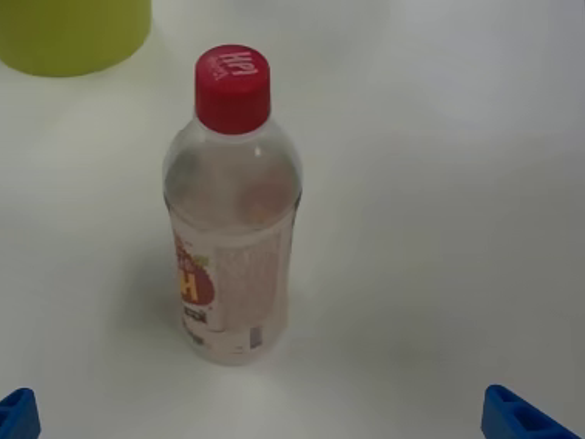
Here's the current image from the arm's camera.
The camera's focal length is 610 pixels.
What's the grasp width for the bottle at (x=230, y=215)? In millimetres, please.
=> 63 mm
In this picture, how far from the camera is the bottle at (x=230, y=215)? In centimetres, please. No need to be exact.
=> 27 cm
